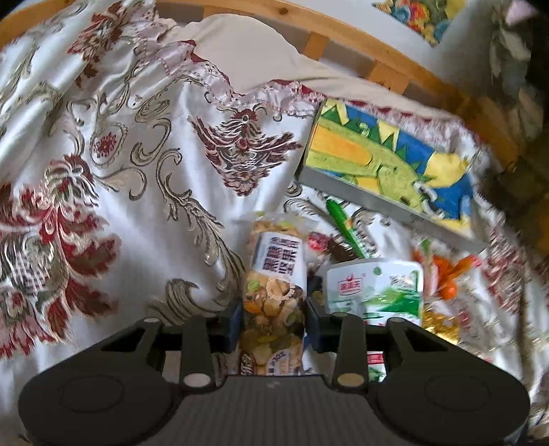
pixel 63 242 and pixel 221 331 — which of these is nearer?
pixel 221 331

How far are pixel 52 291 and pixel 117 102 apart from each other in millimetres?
284

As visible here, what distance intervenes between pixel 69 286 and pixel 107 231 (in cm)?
5.5

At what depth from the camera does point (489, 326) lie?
0.31 metres

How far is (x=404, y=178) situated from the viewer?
1.443 feet

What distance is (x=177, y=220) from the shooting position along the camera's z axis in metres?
0.23

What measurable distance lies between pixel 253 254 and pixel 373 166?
0.36 m

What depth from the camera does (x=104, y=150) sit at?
25.9cm

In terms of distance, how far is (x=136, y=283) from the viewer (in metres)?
0.18

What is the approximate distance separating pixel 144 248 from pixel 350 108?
47.7 centimetres

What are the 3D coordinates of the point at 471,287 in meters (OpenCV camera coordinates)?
(0.354, 0.109, 0.361)

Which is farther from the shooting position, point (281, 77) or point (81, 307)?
point (281, 77)

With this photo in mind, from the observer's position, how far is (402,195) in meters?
0.41

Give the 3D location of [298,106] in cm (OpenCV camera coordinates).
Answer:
(4.4, -22.1, 45.8)

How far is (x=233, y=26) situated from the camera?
428 mm

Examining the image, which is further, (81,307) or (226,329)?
(81,307)

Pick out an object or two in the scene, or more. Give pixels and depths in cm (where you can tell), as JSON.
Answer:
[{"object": "floral bedspread", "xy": [113, 172], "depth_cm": 23.9}, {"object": "green stick", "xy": [343, 225], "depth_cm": 30.8}, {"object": "clear mixed-nut snack pack", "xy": [276, 289]}]

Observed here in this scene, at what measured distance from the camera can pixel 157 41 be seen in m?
0.36
